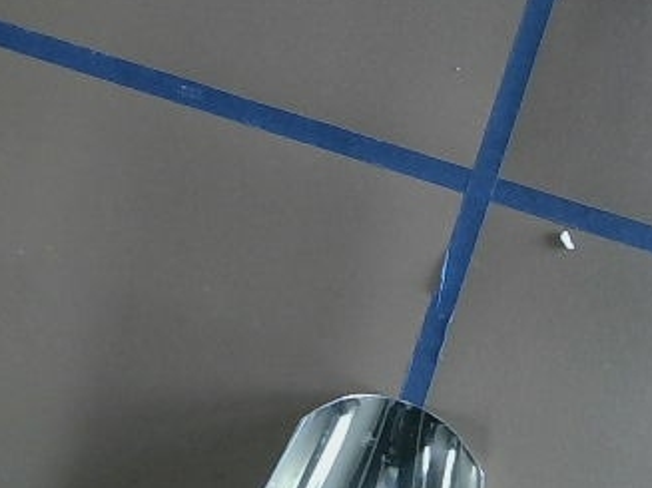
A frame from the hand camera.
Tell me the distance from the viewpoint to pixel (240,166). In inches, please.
approximately 14.3 in

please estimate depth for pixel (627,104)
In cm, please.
approximately 35.1 cm

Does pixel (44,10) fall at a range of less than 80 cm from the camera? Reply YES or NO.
YES

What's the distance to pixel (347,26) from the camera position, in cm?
approximately 36.2 cm

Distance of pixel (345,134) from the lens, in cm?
approximately 36.0 cm

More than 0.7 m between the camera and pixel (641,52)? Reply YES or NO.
NO

